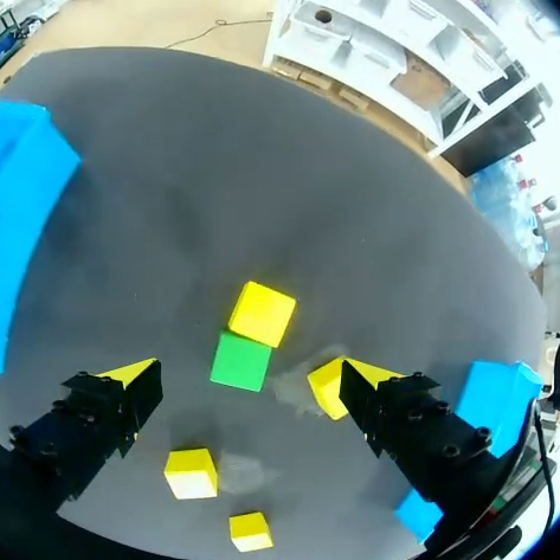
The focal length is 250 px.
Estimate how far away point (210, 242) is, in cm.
16.6
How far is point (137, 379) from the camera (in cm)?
7.6
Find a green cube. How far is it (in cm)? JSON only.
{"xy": [240, 366], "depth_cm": 13.3}
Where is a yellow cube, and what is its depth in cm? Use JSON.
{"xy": [264, 310], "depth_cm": 13.7}
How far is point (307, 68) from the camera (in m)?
0.99
